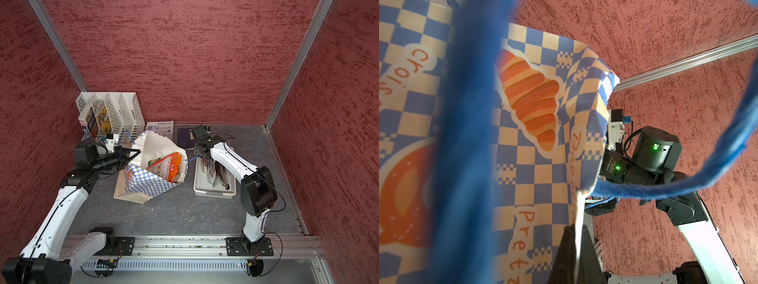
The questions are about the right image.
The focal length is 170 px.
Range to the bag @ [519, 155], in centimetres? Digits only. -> 14.6
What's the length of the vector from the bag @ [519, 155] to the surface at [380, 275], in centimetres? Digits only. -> 9.8
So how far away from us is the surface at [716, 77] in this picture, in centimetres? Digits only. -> 70.0
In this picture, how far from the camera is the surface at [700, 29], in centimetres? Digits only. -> 57.7
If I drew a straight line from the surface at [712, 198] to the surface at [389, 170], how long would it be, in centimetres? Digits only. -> 90.6
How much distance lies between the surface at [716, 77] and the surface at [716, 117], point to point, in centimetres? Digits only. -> 16.7
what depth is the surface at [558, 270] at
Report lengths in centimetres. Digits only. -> 6.6
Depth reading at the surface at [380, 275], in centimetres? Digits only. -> 10.1
